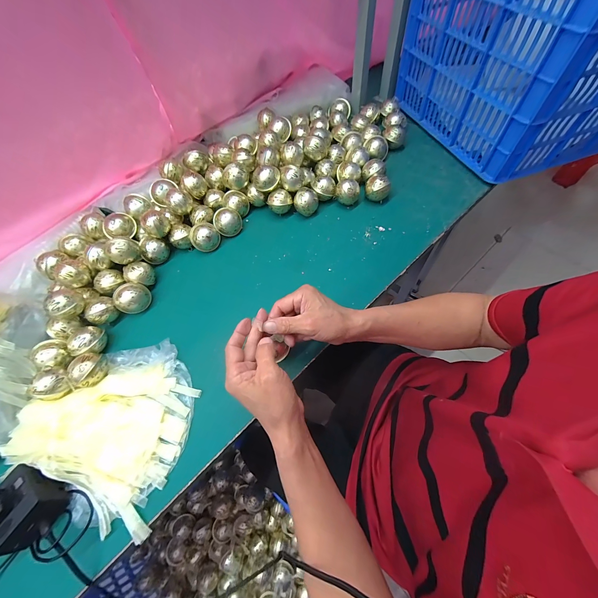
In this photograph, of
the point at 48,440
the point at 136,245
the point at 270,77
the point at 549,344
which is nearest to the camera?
the point at 549,344

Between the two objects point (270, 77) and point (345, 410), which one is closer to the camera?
point (345, 410)

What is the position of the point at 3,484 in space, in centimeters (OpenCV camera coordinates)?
(-44.0, 27.7, 38.0)

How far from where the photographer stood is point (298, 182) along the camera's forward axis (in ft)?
1.925

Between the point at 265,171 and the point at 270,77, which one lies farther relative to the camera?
the point at 270,77

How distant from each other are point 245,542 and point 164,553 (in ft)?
0.835

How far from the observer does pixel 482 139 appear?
62.5cm

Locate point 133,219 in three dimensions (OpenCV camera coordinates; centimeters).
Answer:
(-39.4, -18.9, 60.7)

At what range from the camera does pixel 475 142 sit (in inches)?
25.36

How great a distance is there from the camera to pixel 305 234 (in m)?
0.584

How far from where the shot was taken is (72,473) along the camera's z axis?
1.265 feet

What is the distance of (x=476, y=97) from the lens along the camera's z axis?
0.609 m

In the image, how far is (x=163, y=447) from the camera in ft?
1.313

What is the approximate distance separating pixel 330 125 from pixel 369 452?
33.89 inches

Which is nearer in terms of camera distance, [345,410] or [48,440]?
[48,440]

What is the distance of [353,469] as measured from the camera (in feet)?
1.631

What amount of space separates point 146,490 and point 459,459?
425 millimetres

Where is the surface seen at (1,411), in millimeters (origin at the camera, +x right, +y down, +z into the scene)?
(-501, 189, 430)

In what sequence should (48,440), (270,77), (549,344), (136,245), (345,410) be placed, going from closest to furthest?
(549,344) → (48,440) → (136,245) → (345,410) → (270,77)

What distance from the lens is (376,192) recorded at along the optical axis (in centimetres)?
58.2

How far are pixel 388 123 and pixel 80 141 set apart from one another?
3.200 ft

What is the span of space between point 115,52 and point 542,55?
1.032 m

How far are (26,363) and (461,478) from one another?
70.6cm
